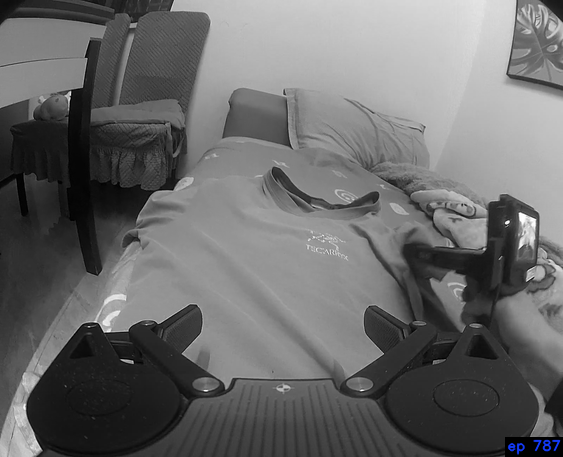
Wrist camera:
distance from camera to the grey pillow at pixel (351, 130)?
~91.0 centimetres
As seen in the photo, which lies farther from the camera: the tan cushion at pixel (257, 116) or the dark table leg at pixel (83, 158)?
The tan cushion
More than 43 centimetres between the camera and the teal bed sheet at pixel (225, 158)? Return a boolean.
True
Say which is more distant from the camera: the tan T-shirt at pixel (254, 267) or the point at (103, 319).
The tan T-shirt at pixel (254, 267)
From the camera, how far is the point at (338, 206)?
~49.9 centimetres
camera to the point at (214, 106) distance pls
~103.1 centimetres
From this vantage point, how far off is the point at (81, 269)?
~67.1 centimetres
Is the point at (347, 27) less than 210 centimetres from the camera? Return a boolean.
True
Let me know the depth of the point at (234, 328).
~22.7 centimetres
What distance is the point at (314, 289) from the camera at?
~28.7 centimetres
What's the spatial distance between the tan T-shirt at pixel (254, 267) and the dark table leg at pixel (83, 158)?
~55.8 centimetres
